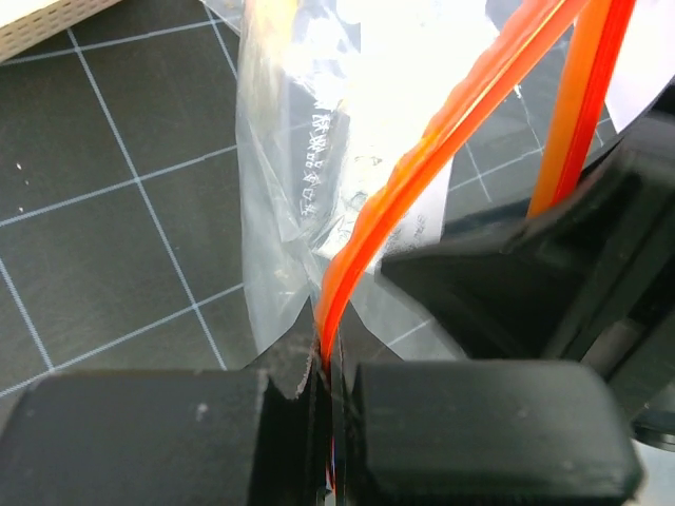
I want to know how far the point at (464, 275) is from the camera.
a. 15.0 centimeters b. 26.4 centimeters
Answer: a. 15.0 centimeters
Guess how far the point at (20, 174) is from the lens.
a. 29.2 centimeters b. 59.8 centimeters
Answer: a. 29.2 centimeters
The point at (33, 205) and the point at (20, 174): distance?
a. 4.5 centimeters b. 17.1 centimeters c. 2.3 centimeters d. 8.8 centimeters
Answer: c. 2.3 centimeters
